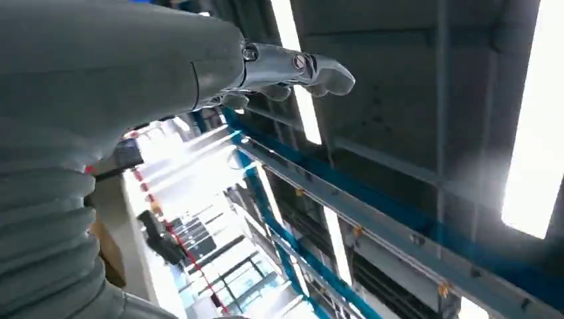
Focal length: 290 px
What distance is pixel 175,255 from the camera at? Reply in plain English. About 0.912 m.
What is the Euclidean distance between pixel 139,286 and pixel 175,255? Reply in plain English. I'd say 0.148 m.
Give the depth of pixel 139,286 relative to the camera. Reply in plain English. It's 0.897 m away.
